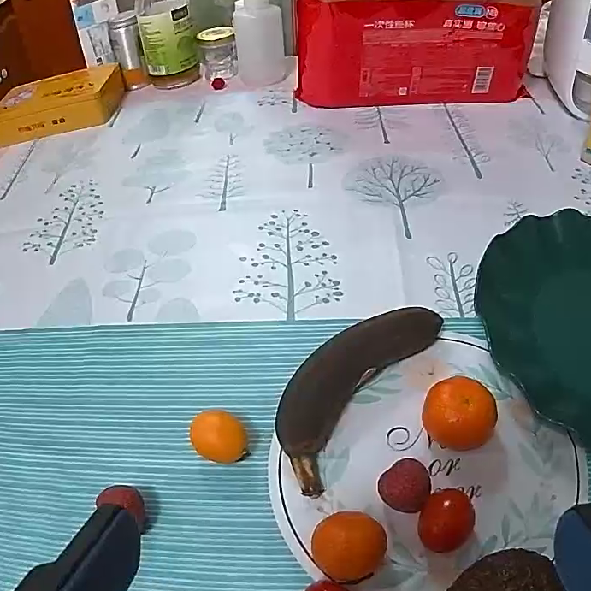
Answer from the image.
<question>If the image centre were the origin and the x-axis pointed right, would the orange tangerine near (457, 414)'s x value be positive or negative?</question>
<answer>positive</answer>
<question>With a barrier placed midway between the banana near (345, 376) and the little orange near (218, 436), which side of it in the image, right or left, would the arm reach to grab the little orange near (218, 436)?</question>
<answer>left</answer>
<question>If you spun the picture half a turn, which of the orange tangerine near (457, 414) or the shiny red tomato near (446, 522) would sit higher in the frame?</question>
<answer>the shiny red tomato</answer>
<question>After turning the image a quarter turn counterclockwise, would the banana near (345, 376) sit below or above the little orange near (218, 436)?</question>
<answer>above</answer>
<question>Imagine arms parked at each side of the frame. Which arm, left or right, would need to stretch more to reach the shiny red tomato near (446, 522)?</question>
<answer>left</answer>
